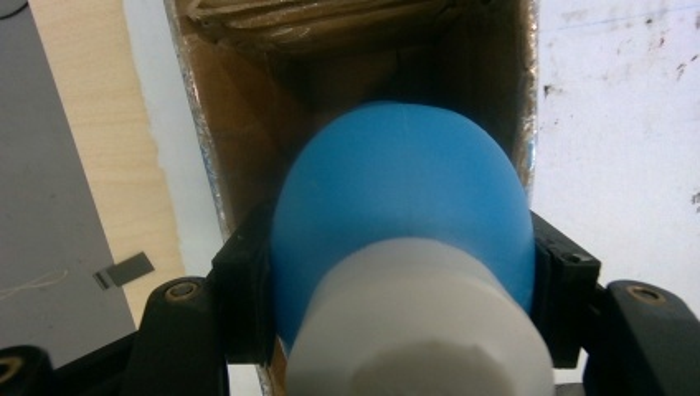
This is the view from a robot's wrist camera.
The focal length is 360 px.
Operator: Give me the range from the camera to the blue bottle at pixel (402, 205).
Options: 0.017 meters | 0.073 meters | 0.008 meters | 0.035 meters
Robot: 0.073 meters
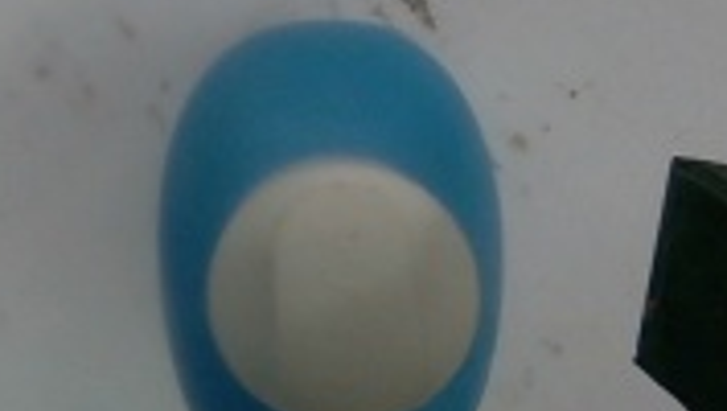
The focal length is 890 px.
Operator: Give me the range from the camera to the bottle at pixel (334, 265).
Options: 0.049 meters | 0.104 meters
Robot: 0.104 meters
